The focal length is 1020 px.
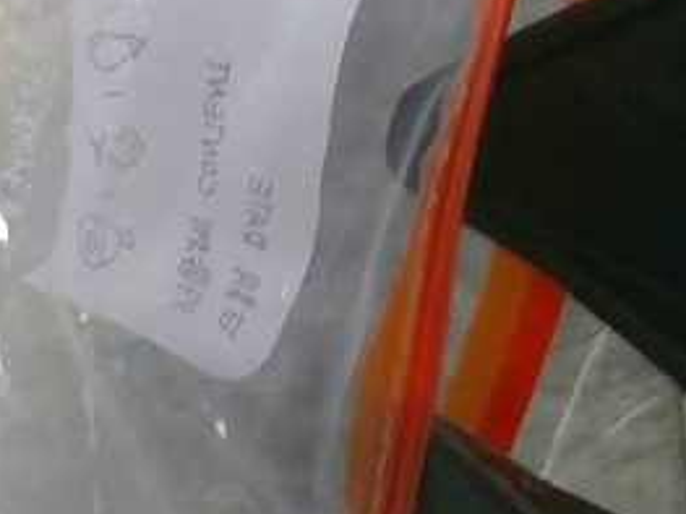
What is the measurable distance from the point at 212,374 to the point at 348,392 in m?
0.037

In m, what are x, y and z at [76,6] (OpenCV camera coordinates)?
(-0.065, -0.062, 0.246)

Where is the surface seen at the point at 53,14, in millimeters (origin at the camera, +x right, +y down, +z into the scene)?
(-72, -60, 248)

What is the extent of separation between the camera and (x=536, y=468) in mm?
287

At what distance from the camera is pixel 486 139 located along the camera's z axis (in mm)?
128

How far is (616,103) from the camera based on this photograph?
0.116 m

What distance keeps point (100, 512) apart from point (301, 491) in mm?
54

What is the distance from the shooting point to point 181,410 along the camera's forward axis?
0.872ft

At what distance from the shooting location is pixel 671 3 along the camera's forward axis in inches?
4.34

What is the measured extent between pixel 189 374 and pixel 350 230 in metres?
0.056

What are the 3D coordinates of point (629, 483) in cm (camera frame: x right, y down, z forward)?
(7.6, 6.2, 29.3)

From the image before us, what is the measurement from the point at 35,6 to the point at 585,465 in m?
0.189

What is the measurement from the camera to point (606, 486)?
0.291 m

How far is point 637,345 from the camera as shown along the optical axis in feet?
0.377

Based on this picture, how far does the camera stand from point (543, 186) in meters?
0.125

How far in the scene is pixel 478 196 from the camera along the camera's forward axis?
13.1 cm

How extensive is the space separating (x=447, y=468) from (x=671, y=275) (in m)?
0.033
